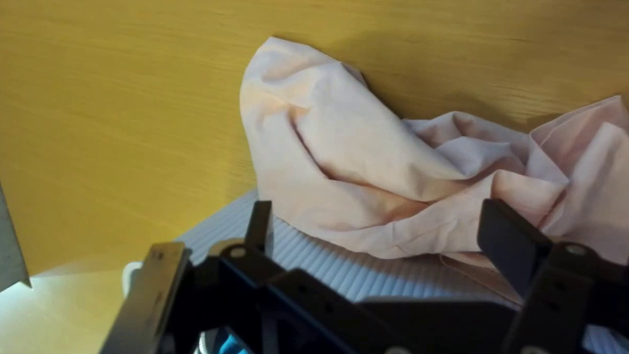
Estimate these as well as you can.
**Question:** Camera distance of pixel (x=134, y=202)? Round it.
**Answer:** Roughly 0.48 m.

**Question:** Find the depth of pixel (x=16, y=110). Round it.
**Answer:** Roughly 0.53 m.

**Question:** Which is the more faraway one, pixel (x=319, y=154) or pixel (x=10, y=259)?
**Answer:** Pixel (x=10, y=259).

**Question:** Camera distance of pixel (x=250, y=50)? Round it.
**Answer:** Roughly 0.33 m.

